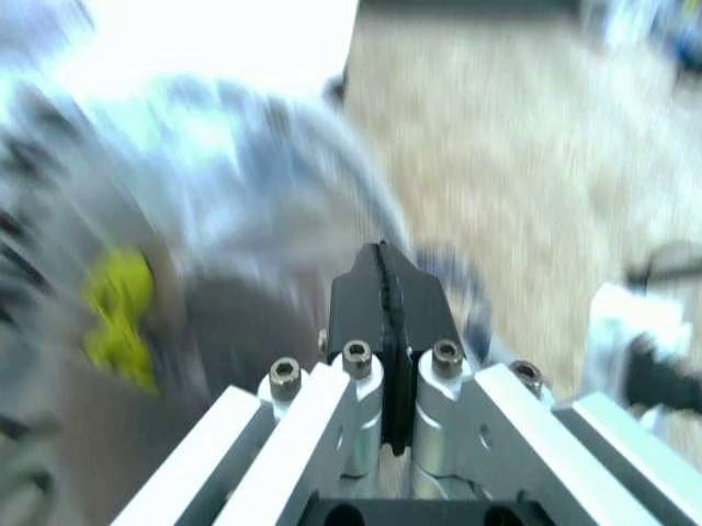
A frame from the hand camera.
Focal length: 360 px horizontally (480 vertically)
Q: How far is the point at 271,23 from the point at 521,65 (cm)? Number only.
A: 72.6
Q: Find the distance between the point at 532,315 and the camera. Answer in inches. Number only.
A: 23.8
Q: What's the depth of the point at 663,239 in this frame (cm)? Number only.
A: 76.8
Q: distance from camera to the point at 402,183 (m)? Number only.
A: 0.655
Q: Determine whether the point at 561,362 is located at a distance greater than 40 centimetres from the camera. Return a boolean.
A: true
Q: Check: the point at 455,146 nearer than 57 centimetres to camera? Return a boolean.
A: false
